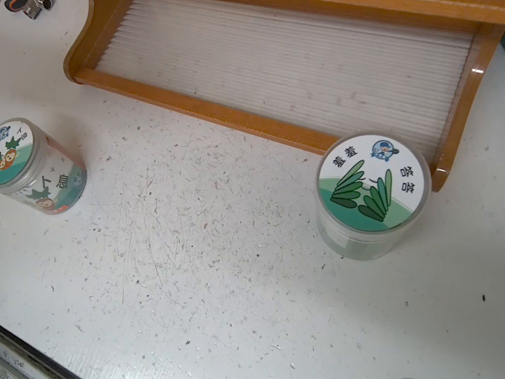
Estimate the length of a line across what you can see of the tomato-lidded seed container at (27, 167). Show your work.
Real size ≈ 7.8 cm
Edge pixels: (16, 199), (47, 135)
Size in pixels = √((47 − 16)² + (199 − 135)²) = 71 px
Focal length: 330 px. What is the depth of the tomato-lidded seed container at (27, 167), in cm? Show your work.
Depth = focal length × real size / size in pixels = 330 × 7.8 / 71 = 36.3 cm
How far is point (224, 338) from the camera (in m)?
0.333
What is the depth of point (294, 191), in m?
0.361
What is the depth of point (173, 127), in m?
0.431
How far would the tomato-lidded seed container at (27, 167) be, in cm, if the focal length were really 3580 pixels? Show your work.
Depth = focal length × real size / size in pixels = 3580 × 7.8 / 71 = 393.3 cm
